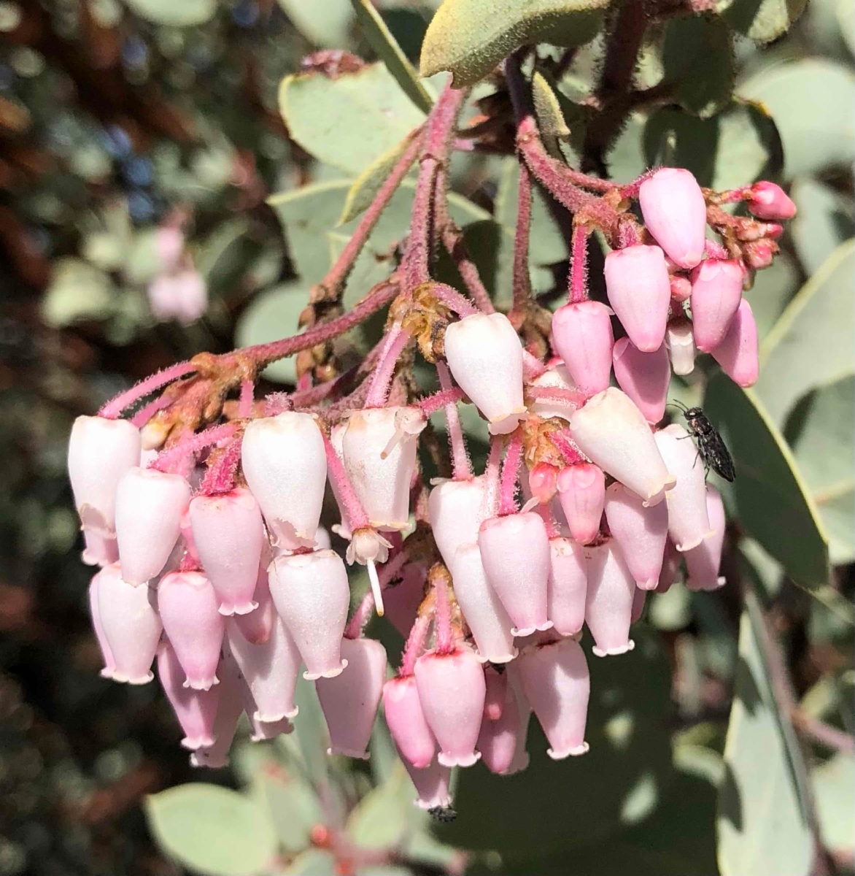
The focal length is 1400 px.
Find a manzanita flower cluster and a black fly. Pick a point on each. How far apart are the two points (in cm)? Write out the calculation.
Manzanita flower cluster: pixel (451, 535), depth ≈ 8.1 cm
Black fly: pixel (709, 442), depth ≈ 8.7 cm
Offset in the image plane ≈ 1.7 cm
Depth offset = 8.7 - 8.1 = 0.6 cm
Distance = sqrt(offset in the image plane^2 + depth offset^2) = sqrt(1.7^2 + 0.6^2) = 1.8 cm
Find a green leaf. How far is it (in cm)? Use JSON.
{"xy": [768, 485], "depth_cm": 9.8}
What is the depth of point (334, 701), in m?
0.085
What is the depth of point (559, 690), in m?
0.084
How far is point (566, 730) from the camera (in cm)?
8.5
